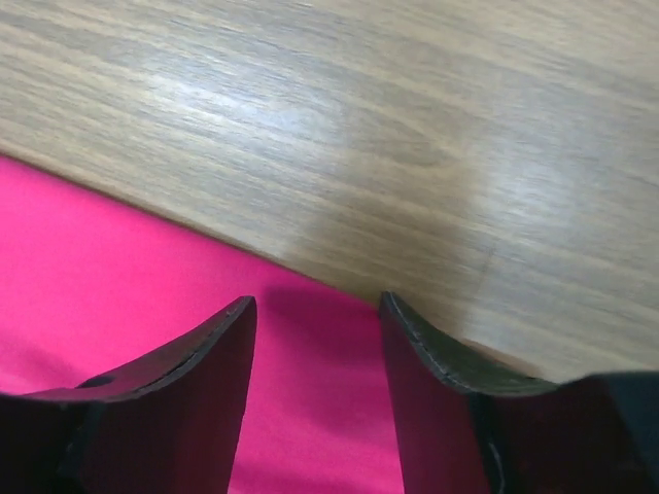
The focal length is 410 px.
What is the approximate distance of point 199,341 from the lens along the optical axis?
0.098 m

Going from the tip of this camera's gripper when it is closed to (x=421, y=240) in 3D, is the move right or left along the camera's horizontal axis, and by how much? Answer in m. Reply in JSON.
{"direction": "right", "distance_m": 0.037}

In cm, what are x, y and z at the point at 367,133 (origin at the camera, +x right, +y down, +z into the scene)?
(1.2, -3.9, 13.5)

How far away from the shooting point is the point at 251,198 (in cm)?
14.8

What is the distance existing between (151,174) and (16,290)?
88mm

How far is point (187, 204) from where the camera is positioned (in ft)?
0.502

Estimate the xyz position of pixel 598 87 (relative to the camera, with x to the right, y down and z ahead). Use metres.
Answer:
(0.080, -0.049, 0.120)

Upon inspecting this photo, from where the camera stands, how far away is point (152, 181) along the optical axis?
153 millimetres

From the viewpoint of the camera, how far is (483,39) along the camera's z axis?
0.122 m

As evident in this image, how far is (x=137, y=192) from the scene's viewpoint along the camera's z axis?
0.509 ft

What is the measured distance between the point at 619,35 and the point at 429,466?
0.421ft

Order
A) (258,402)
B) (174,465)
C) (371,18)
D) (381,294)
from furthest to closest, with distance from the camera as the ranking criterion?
1. (258,402)
2. (381,294)
3. (371,18)
4. (174,465)

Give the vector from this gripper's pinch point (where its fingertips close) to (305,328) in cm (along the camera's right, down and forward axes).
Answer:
(-0.5, 1.1, 1.0)

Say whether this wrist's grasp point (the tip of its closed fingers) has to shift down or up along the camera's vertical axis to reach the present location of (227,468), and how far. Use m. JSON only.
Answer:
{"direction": "down", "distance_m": 0.033}

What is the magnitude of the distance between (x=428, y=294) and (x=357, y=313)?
0.027 m

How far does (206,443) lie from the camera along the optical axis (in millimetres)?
81

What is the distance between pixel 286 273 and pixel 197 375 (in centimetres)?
7.4

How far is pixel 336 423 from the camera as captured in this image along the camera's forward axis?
0.167m

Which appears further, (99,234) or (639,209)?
(99,234)

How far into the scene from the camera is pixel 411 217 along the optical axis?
140 mm

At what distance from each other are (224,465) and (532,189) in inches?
4.73

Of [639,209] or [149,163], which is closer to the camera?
[639,209]

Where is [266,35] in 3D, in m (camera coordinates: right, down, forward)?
(-0.021, -0.070, 0.132)

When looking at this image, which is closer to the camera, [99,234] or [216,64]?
[216,64]

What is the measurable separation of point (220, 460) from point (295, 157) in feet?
0.312

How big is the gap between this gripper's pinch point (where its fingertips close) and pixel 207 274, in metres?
0.046

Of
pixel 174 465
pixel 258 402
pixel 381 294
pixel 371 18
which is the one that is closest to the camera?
pixel 174 465
